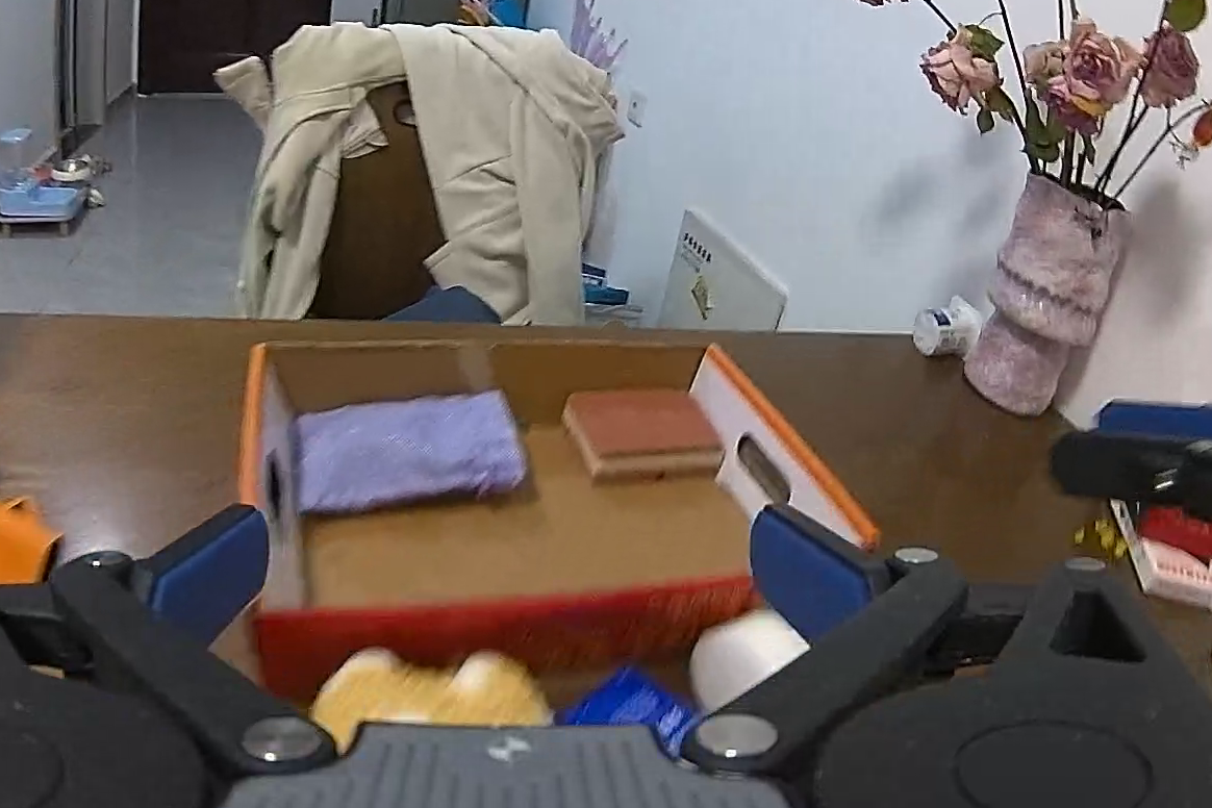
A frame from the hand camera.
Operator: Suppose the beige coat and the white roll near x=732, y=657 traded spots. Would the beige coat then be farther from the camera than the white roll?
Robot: no
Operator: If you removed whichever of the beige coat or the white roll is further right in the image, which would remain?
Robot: the beige coat
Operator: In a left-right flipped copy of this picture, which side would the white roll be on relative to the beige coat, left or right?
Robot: left
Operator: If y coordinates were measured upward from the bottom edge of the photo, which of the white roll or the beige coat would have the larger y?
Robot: the beige coat
